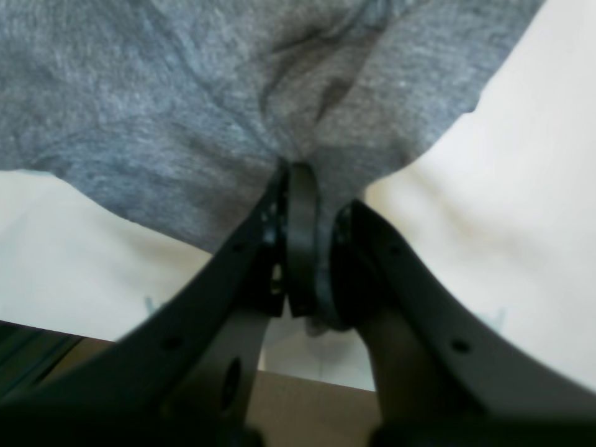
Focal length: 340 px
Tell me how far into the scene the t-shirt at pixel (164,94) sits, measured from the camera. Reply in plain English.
The picture puts the t-shirt at pixel (164,94) at a depth of 12.4 centimeters.

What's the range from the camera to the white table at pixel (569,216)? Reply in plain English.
Measured from the camera, the white table at pixel (569,216) is 14.5 centimeters away.

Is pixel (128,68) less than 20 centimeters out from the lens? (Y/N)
Y

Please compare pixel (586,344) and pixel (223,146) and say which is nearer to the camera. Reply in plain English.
Comparing pixel (586,344) with pixel (223,146), the nearer to the camera is pixel (223,146).

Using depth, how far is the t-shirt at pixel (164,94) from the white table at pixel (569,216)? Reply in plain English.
Taking depth into account, the t-shirt at pixel (164,94) and the white table at pixel (569,216) are 17.5 centimeters apart.

